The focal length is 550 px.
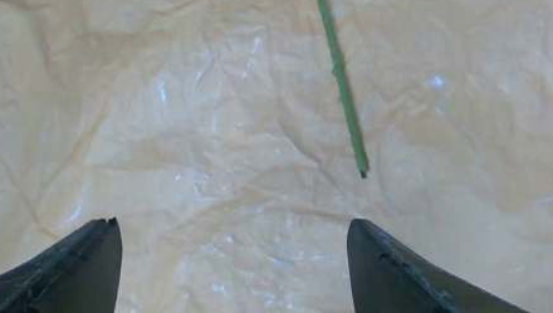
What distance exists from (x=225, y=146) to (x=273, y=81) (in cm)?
5.0

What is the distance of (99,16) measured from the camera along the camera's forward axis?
1.257 ft

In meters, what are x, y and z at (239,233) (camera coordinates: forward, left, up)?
(0.319, 0.022, -0.045)

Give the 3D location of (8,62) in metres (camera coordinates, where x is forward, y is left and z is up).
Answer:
(0.386, 0.197, 0.069)

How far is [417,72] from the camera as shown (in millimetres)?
305

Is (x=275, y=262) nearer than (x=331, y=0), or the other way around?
(x=275, y=262)

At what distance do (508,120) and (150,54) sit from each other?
224mm

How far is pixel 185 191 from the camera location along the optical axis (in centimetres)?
33.7

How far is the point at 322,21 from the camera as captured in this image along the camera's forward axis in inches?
13.06

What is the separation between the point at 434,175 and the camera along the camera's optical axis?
0.955 feet

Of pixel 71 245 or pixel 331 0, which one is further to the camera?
pixel 331 0

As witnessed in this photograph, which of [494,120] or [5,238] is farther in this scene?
[5,238]

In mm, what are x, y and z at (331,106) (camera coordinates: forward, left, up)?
(318, -31, 29)

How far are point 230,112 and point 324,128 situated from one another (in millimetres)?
62

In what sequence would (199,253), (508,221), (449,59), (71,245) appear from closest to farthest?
(71,245), (508,221), (449,59), (199,253)

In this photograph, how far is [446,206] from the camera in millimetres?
286

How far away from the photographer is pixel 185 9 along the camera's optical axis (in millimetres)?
365

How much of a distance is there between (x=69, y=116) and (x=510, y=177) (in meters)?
0.28

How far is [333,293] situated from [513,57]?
0.512 feet

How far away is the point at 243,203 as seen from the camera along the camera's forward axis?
32.3 centimetres

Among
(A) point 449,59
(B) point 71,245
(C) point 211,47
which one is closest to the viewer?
(B) point 71,245

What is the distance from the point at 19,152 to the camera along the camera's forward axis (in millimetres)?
377

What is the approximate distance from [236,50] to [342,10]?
0.07 metres
